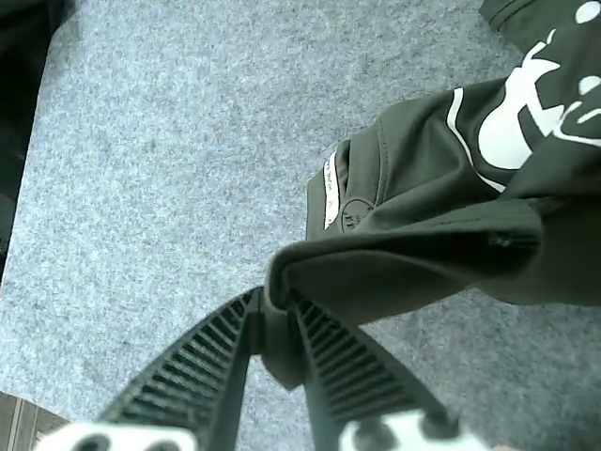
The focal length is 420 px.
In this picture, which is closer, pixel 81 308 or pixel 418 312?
pixel 418 312

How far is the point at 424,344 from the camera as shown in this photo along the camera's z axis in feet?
0.828

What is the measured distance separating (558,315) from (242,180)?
21.6 centimetres

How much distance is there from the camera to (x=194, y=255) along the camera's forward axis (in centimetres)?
32.4

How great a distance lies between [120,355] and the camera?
1.125 feet

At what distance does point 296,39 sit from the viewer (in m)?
0.306

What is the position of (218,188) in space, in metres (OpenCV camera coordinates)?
(-0.061, -0.029, 0.322)

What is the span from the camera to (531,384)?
0.747 feet

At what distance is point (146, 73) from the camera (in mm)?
360

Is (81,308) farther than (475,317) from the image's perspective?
Yes

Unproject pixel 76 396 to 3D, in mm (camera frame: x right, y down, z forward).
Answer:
(-185, 142, 356)

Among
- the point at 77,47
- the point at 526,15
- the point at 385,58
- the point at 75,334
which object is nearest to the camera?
the point at 526,15

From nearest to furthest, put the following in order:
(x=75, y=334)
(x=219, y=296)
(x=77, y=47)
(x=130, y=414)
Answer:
(x=130, y=414) → (x=219, y=296) → (x=75, y=334) → (x=77, y=47)

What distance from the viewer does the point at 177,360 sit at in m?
0.097

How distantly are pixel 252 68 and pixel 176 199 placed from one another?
117 millimetres

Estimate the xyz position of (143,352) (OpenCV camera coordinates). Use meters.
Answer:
(-0.122, 0.099, 0.335)

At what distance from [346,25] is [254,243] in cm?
16.4

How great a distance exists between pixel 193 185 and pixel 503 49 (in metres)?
0.229

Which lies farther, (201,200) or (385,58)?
(201,200)

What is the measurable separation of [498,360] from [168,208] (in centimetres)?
25.3

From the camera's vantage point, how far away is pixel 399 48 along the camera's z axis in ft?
0.903

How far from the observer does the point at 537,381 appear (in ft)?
0.745
